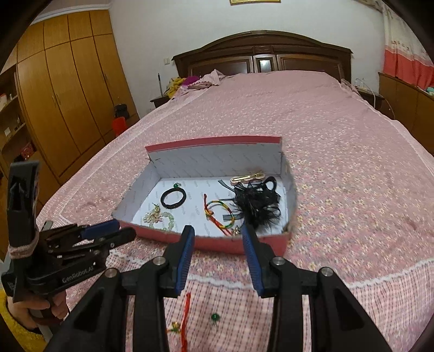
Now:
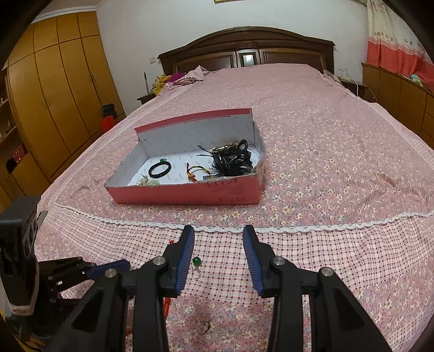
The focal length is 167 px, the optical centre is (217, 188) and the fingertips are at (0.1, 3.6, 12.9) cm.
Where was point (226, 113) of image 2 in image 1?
[252, 140]
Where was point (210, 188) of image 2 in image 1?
[234, 243]
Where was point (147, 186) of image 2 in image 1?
[160, 228]
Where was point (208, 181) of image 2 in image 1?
[233, 236]
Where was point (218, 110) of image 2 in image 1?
[242, 136]
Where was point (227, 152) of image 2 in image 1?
[253, 194]
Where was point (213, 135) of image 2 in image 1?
[235, 161]
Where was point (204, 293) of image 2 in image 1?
[222, 349]
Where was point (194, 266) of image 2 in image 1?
[212, 321]
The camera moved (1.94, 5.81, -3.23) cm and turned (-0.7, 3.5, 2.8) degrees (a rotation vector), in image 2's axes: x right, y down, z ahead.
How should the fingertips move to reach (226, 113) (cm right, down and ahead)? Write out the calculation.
Same point in image 1: (252, 140)
Lens distortion: too large to triangulate
Depth by eye: about 29.3 cm
Right of the camera: about 1.8 cm
Down from the camera: about -14.0 cm
From the fingertips = (right, down, depth) - fingertips = (1.8, -14.0, 29.3) - (0.1, 3.6, 12.9) = (1.7, -17.6, 16.4) cm
Between the fingers? no
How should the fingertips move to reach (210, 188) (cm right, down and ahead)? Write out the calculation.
Same point in image 1: (234, 243)
Lens distortion: small
With the camera's turn undone = (234, 243) rotated by (0.7, -3.5, -2.8) degrees = (226, 240)
Disparity in y = 240 - 188 = 52 px
Pixels from centre = 240 - 188 = 52 px
Depth = (focal length * move down - pixels from centre * move ahead) / disparity = (167 * 5.81 - 52 * (-3.23)) / 52 = (970.27 - (-167.96)) / 52 = 1138.23 / 52 = 21.9 cm
Right of the camera = (x - centre x) * depth / focal length = (210 - 217) * 21.9 / 167 = -0.9 cm
Down from the camera = (y - centre y) * depth / focal length = (188 - 188) * 21.9 / 167 = 0.0 cm
From the fingertips = (right, down, depth) - fingertips = (-0.9, 0.0, 21.9) - (0.1, 3.6, 12.9) = (-1.0, -3.6, 9.0) cm
Between the fingers? no
